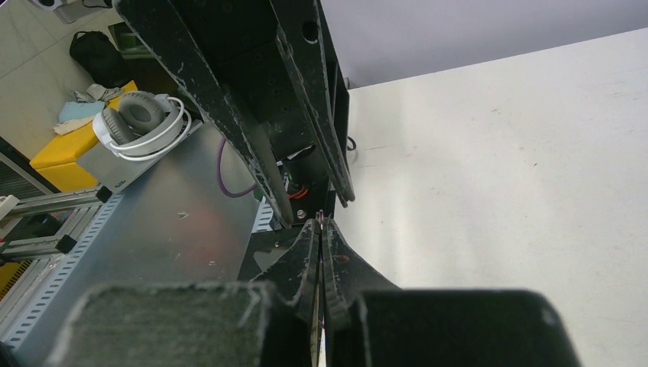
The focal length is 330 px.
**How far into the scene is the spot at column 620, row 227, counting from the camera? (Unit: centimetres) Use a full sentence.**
Seen from the camera, the spot at column 620, row 227 lies at a depth of 34.4 cm.

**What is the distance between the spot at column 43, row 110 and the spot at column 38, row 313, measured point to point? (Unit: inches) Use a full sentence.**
The real-world distance between the spot at column 43, row 110 and the spot at column 38, row 313 is approximately 91.5 in.

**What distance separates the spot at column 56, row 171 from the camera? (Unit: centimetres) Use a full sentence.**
The spot at column 56, row 171 appears at a camera distance of 207.4 cm.

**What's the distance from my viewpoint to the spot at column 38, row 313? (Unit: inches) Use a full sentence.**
The camera sees the spot at column 38, row 313 at a depth of 20.1 in.

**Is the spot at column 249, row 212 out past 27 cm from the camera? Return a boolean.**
True

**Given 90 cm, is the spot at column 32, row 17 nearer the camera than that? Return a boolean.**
False

